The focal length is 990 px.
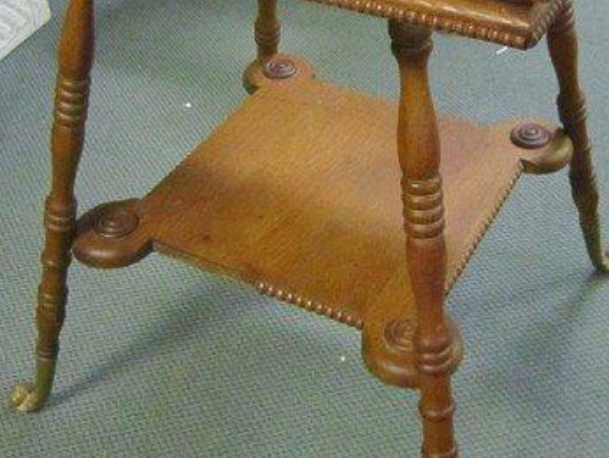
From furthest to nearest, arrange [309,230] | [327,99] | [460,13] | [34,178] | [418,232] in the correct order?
[34,178], [327,99], [309,230], [418,232], [460,13]

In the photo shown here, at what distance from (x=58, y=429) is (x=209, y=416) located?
183 millimetres

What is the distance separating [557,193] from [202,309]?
22.7 inches

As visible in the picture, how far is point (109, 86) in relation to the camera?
182 cm

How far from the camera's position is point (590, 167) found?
1.24 m

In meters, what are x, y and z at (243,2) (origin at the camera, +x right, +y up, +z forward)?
(-0.13, 0.48, 2.07)

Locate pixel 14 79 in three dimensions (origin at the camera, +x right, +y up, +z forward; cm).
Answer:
(-54, 28, 185)

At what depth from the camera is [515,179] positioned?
1.15m

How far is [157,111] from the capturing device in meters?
1.75

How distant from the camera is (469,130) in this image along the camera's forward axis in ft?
4.05

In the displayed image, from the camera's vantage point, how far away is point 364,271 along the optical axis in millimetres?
1061

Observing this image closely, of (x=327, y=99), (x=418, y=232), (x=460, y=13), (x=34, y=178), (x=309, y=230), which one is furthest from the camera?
(x=34, y=178)

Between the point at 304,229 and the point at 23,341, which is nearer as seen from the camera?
the point at 304,229

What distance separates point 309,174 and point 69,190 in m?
0.29

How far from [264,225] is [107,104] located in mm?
758

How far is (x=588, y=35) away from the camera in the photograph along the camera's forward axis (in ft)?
6.17

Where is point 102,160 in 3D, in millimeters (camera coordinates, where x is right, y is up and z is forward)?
(-334, 115, 1648)

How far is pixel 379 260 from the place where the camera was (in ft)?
3.53

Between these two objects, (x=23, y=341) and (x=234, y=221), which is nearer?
(x=234, y=221)

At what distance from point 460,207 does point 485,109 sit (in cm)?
65

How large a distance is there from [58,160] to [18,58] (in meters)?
0.95

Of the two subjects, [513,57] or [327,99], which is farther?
[513,57]

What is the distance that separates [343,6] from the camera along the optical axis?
2.24ft
